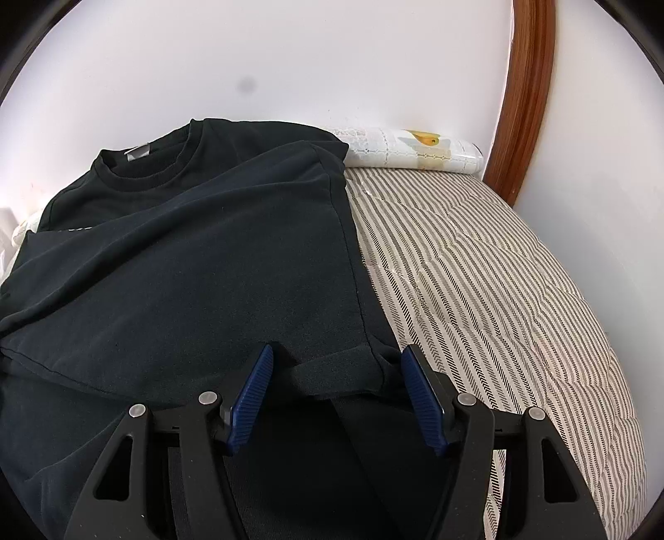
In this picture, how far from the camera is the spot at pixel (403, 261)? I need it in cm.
Roughly 20.1 cm from the viewpoint.
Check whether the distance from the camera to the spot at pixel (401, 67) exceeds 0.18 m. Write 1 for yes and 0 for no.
1
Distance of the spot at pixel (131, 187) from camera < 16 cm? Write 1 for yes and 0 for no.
0
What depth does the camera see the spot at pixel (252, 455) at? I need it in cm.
9.6 cm.
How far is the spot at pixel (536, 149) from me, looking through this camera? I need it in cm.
Estimated at 30.0 cm.
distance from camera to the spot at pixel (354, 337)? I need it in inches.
Approximately 4.9 in.
